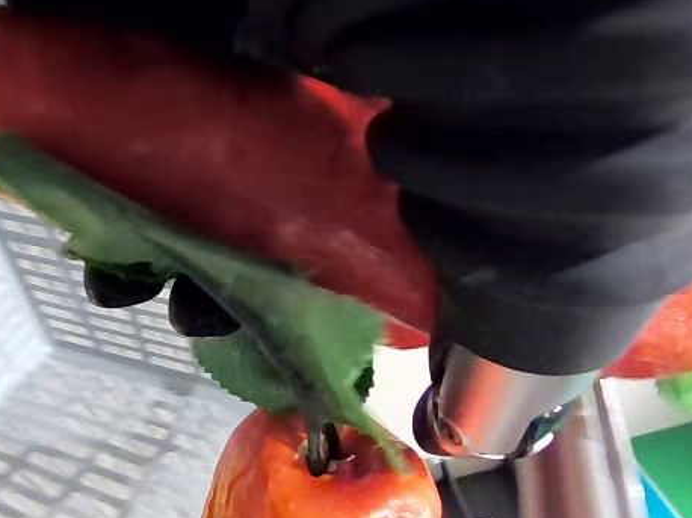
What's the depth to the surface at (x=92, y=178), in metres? 0.090 m
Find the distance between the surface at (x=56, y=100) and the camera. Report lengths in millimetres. 82 mm
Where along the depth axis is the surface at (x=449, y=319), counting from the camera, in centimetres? 8.8 cm
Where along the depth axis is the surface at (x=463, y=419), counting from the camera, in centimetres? 10.3 cm
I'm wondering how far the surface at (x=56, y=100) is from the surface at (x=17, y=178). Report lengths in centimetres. 2.1 cm
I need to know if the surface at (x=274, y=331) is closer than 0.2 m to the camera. yes
